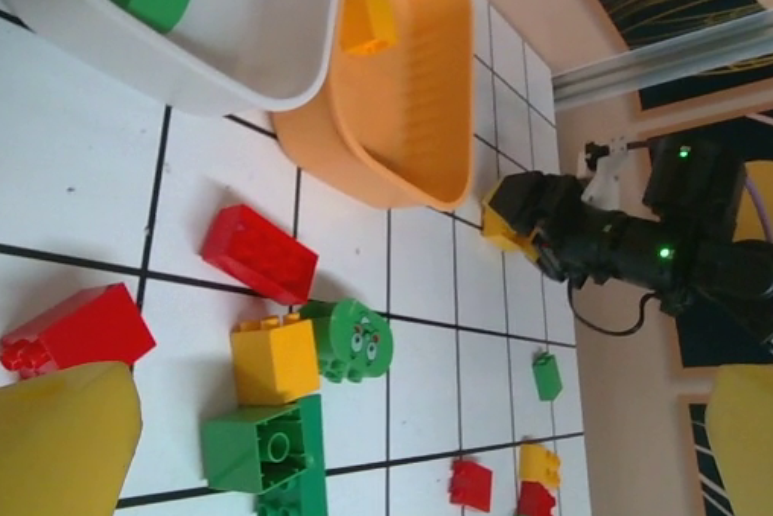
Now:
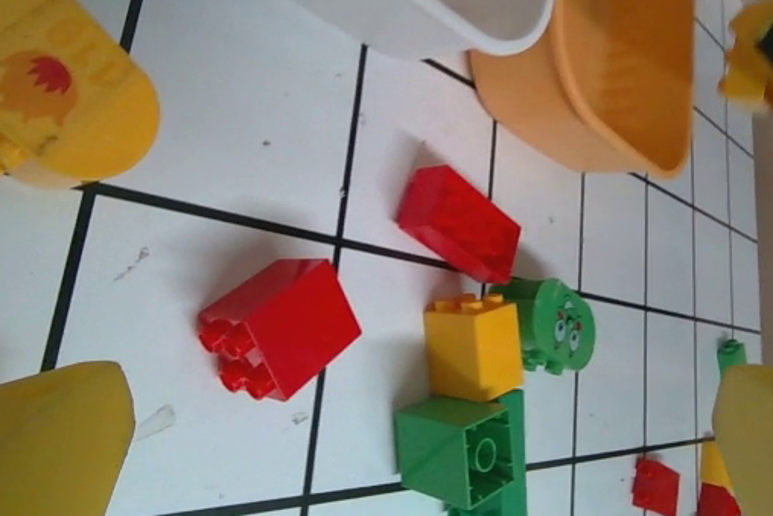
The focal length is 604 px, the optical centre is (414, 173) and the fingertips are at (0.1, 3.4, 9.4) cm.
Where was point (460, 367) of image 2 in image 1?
[260, 377]
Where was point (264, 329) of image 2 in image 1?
[57, 343]
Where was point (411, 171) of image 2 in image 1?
[216, 211]
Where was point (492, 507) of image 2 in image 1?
[293, 499]
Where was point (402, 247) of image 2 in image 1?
[207, 277]
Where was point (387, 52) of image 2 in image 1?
[189, 111]
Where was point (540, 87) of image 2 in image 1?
[326, 137]
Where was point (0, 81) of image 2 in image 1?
out of view
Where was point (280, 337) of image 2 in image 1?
[73, 349]
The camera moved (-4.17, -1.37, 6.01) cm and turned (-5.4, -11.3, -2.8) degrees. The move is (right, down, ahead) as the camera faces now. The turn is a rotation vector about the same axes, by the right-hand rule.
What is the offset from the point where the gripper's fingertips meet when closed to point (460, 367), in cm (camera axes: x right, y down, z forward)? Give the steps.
Match in image 1: (260, 377)
Lens distortion: small
Without the rotation = (260, 377) rotated by (5.4, 11.3, 2.8) degrees = (377, 306)
Parallax in x = 377 - 460 = -83 px
Pixels from centre = 377 - 414 = -37 px
Depth = (focal length * move right - pixels from centre * move ahead) / parallax = (604 * (-4.17) - (-37) * 6.01) / (-83) = (-2518.68 - (-222.37)) / (-83) = -2296.31 / (-83) = 27.7 cm
Right of the camera = (x - centre x) * depth / focal length = (460 - 414) * 27.7 / 604 = 2.1 cm
Down from the camera = (y - centre y) * depth / focal length = (367 - 173) * 27.7 / 604 = 8.9 cm
Offset = (right, down, depth) - fingertips = (2.1, 8.9, 27.7) - (0.1, 3.4, 9.4) = (2.0, 5.5, 18.3) cm
Between the fingers? no
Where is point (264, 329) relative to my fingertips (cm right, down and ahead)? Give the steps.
Match in image 1: (57, 343)
Lens distortion: small
Without the rotation = (57, 343) rotated by (5.4, 11.3, 2.8) degrees = (202, 258)
Parallax in y = 258 - 329 = -71 px
Pixels from centre = 258 - 173 = 85 px
Depth = (focal length * move down - pixels from centre * move ahead) / parallax = (604 * (-1.37) - 85 * 6.01) / (-71) = (-827.48 - 510.85) / (-71) = -1338.33 / (-71) = 18.8 cm
Right of the camera = (x - centre x) * depth / focal length = (264 - 414) * 18.8 / 604 = -4.7 cm
Down from the camera = (y - centre y) * depth / focal length = (329 - 173) * 18.8 / 604 = 4.9 cm
Offset = (right, down, depth) - fingertips = (-4.7, 4.9, 18.8) - (0.1, 3.4, 9.4) = (-4.8, 1.5, 9.4) cm
Between the fingers? no
